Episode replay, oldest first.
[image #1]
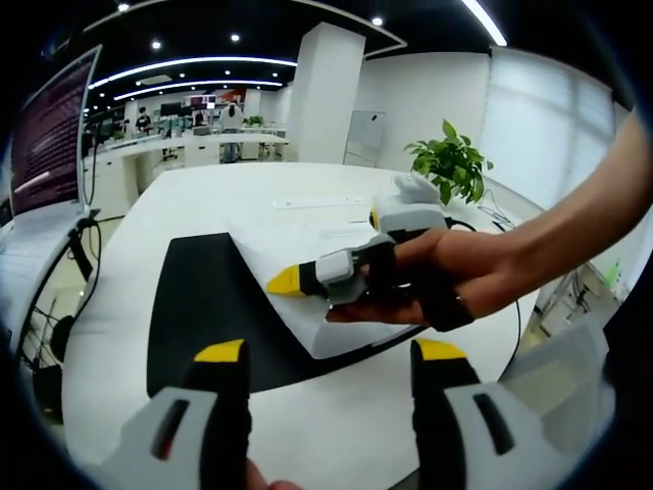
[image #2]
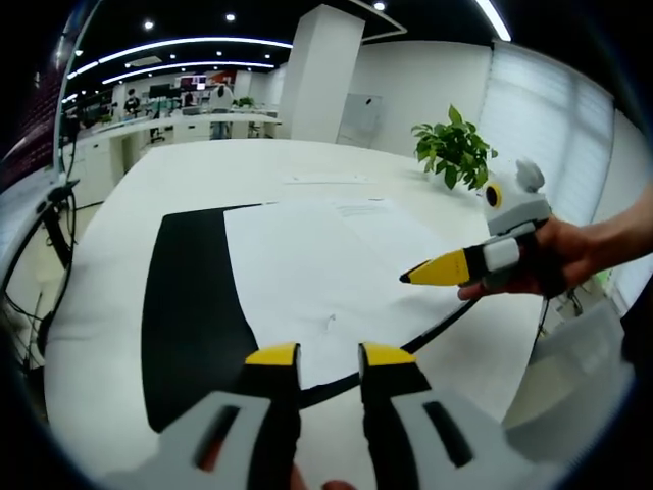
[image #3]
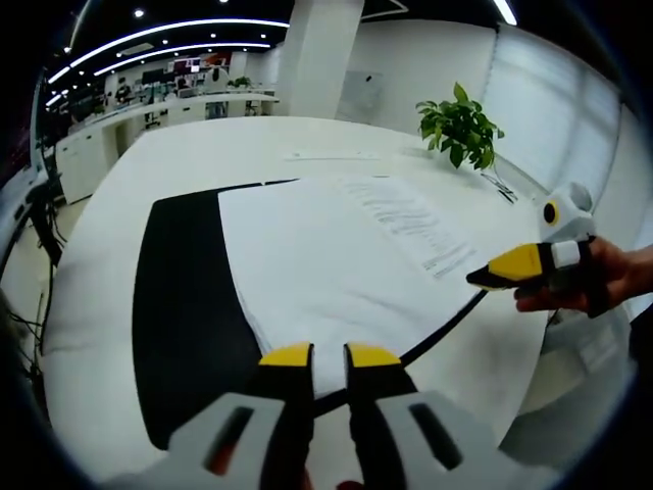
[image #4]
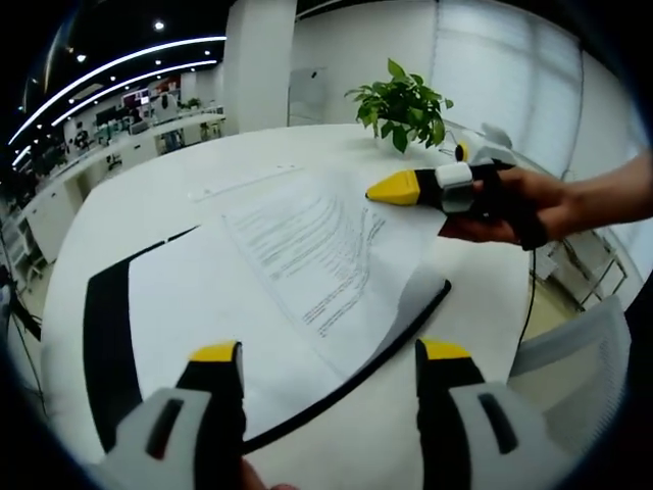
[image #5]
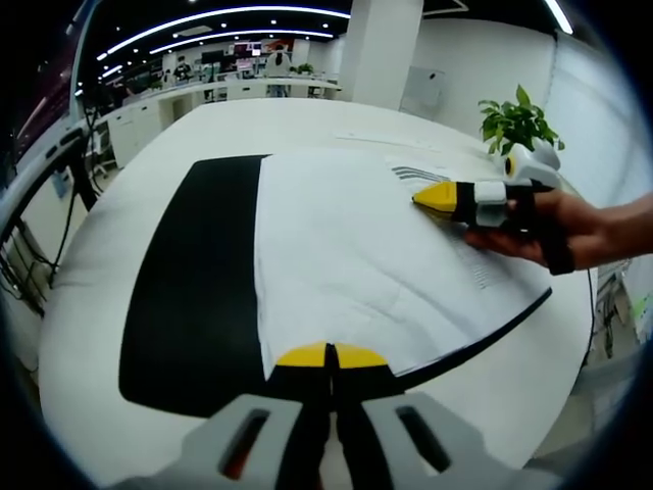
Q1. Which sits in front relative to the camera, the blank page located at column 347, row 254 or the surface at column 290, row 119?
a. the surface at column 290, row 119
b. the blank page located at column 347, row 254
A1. b. the blank page located at column 347, row 254

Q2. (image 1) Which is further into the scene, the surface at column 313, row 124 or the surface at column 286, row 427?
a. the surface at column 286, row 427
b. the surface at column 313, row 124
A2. b. the surface at column 313, row 124

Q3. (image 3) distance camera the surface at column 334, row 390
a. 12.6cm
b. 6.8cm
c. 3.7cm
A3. a. 12.6cm

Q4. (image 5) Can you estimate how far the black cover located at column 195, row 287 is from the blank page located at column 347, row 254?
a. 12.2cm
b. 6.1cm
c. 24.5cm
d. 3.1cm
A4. a. 12.2cm

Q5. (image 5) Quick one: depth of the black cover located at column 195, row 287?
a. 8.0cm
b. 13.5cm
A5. b. 13.5cm

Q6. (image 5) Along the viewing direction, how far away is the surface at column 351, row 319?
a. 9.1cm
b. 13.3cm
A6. b. 13.3cm

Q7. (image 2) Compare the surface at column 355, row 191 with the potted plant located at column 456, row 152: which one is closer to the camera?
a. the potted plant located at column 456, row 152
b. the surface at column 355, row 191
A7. b. the surface at column 355, row 191

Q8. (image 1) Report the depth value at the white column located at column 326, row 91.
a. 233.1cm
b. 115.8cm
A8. a. 233.1cm

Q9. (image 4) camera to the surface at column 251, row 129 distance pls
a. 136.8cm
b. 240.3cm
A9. b. 240.3cm

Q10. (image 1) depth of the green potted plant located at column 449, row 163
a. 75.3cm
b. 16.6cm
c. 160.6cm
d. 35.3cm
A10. a. 75.3cm

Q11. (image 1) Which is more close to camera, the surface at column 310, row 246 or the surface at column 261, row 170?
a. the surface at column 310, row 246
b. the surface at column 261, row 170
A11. a. the surface at column 310, row 246

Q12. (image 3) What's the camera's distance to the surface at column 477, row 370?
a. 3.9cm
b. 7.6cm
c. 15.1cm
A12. c. 15.1cm

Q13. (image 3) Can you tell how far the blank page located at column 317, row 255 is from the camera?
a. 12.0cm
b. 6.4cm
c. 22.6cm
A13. c. 22.6cm

